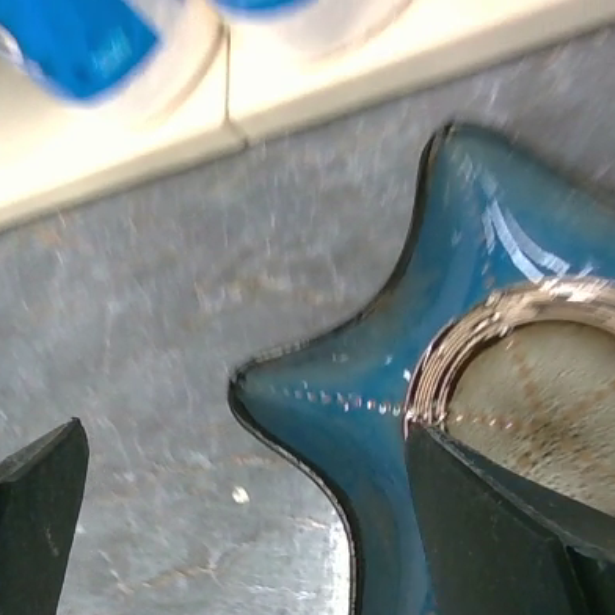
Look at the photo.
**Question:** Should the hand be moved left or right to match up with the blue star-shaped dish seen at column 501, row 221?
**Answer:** Relative to the gripper, the blue star-shaped dish seen at column 501, row 221 is on the right.

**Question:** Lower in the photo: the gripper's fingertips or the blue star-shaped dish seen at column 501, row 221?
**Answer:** The gripper's fingertips are lower in the photo.

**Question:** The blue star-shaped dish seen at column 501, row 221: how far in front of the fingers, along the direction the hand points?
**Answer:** Depth-wise, along the approach, the blue star-shaped dish seen at column 501, row 221 lies in front of the fingers by 10.2 cm.

